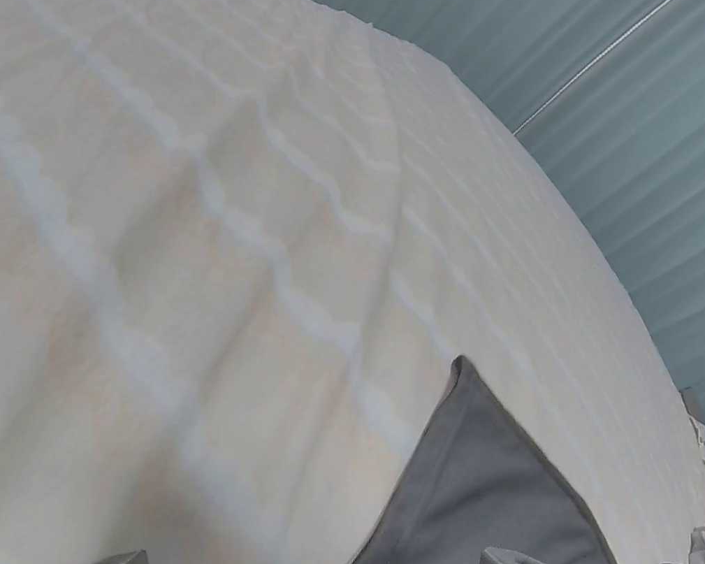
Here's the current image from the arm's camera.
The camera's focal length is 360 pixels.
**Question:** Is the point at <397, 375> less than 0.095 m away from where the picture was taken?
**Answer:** no

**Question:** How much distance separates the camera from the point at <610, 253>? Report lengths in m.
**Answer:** About 1.317 m from the camera.

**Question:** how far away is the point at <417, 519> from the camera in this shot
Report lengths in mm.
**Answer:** I'd say 129 mm.

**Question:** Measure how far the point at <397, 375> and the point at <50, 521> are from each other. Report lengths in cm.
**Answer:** Looks like 15.6 cm.

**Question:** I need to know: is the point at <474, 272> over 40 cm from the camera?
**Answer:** no

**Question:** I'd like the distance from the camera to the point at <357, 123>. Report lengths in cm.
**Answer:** About 33.9 cm.

